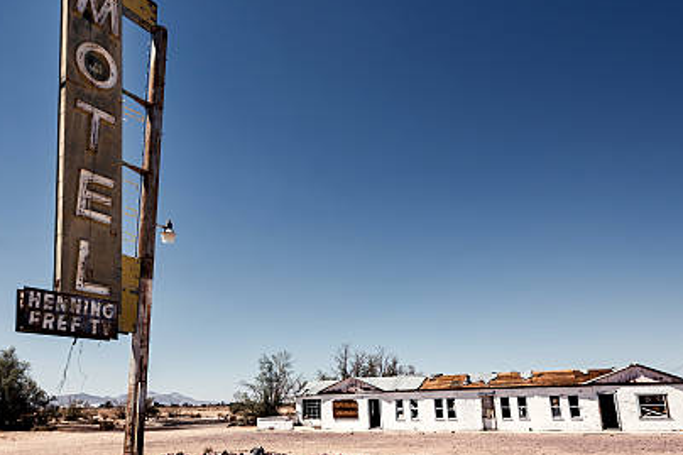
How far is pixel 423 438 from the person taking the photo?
29.2m

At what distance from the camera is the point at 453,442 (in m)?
26.4

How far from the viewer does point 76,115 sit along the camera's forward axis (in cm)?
991

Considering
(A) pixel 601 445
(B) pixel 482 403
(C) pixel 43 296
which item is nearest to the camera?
(C) pixel 43 296

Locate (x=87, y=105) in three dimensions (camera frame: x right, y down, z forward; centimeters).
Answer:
(-563, -266, 1016)

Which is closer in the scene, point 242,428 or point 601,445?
point 601,445

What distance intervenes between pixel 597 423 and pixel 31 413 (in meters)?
47.8

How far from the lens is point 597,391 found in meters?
33.6

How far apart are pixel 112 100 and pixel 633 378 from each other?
35.5m

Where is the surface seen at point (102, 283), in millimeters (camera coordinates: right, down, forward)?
(-5206, 1218, 9811)

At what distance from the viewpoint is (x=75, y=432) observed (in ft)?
117

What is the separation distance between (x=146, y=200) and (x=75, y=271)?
2970mm

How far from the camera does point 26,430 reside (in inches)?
1519

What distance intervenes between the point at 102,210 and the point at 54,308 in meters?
2.49

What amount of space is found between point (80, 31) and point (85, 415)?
6503 centimetres

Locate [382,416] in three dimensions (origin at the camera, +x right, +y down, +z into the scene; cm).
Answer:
(321, 1553, 3871)

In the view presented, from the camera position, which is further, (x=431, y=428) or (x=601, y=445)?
(x=431, y=428)

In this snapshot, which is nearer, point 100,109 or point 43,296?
point 43,296

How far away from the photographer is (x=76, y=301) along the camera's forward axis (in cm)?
904

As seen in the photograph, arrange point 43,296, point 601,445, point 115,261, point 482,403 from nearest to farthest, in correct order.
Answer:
point 43,296 < point 115,261 < point 601,445 < point 482,403

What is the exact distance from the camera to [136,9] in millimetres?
12382

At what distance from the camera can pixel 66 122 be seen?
966 cm

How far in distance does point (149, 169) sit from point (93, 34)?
10.8 feet
